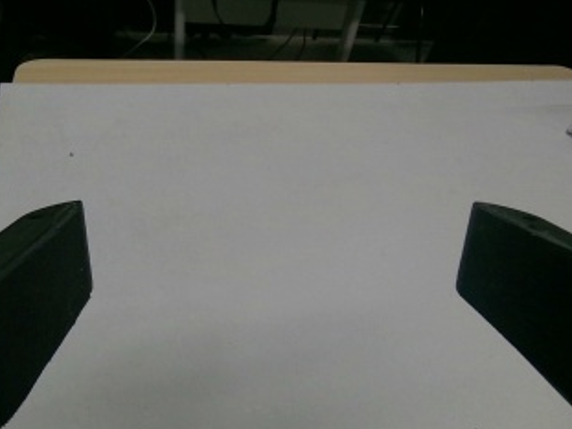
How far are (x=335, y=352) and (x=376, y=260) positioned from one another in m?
0.074

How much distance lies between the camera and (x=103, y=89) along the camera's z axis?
0.344 metres

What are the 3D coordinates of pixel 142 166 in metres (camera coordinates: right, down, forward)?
(-0.104, -0.034, 0.279)

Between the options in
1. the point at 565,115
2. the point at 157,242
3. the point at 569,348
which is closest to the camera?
the point at 569,348

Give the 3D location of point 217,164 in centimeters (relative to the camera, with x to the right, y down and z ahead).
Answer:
(-5.2, -3.7, 29.8)

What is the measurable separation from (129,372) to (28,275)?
0.427 ft

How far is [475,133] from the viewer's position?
0.412 m

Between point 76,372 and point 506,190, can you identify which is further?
point 506,190

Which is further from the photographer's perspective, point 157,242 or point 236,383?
point 157,242

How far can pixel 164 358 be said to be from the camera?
0.185m

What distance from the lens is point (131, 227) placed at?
23.8 centimetres

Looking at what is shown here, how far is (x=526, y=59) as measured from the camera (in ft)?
4.222

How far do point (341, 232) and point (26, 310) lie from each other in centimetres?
22.2

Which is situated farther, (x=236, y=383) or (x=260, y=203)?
(x=260, y=203)

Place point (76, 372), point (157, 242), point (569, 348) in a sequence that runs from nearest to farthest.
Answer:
point (569, 348), point (76, 372), point (157, 242)

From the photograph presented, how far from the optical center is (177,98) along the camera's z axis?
1.166 ft

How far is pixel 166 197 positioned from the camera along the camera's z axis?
26.2 cm

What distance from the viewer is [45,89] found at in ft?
1.066

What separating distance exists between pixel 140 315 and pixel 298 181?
0.154 meters

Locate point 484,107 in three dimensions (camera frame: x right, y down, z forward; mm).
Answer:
(217, -118, 461)

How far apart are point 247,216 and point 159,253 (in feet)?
0.211

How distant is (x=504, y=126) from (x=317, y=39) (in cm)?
190.0

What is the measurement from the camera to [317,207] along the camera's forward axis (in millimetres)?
285
